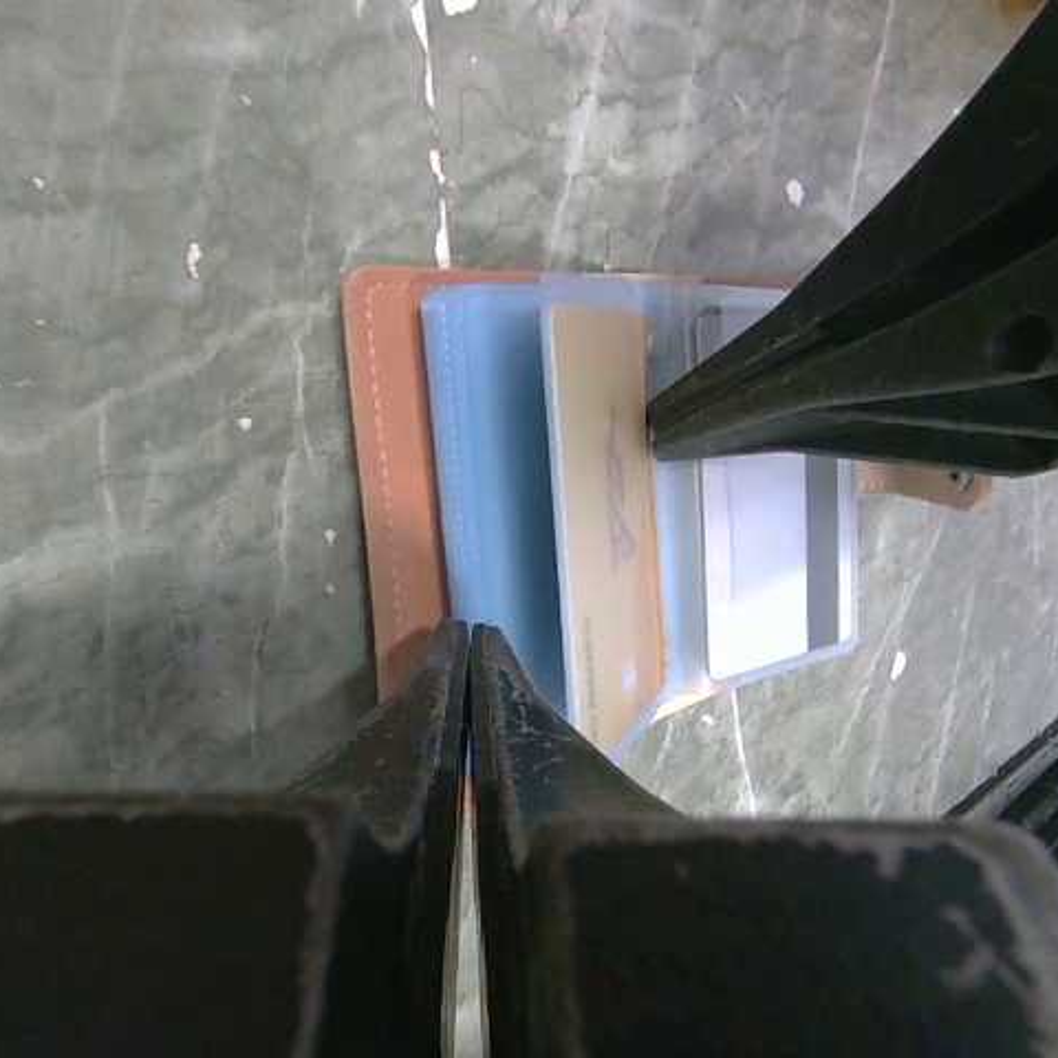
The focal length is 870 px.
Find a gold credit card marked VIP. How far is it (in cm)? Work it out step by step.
Location: (596, 358)
Endpoints: (594, 307), (618, 741)
Size in the image = √((618 - 594)² + (741 - 307)²) = 435 px
True size ≈ 8.5 cm
Distance = focal length × true size / size in the image = 870 × 8.5 / 435 = 17.0 cm
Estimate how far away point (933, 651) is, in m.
0.307
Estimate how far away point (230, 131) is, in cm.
13.5
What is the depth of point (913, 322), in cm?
13.7
